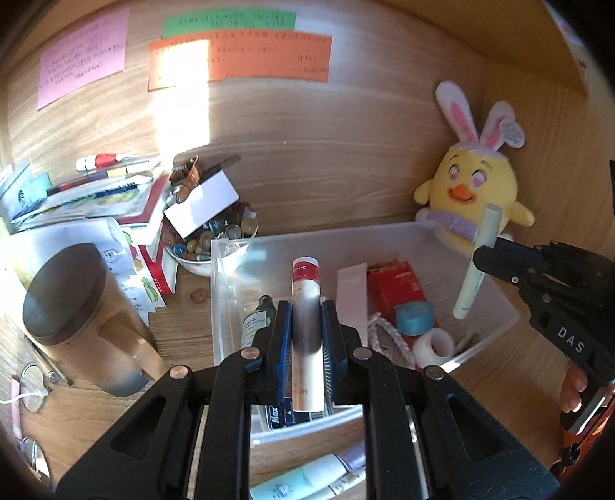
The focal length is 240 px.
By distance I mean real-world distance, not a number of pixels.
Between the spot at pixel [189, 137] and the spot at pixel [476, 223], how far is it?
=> 384 millimeters
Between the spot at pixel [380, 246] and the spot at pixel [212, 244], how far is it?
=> 176 millimeters
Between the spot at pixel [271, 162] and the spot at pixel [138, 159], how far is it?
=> 165 millimeters
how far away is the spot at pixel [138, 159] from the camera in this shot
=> 200 millimeters
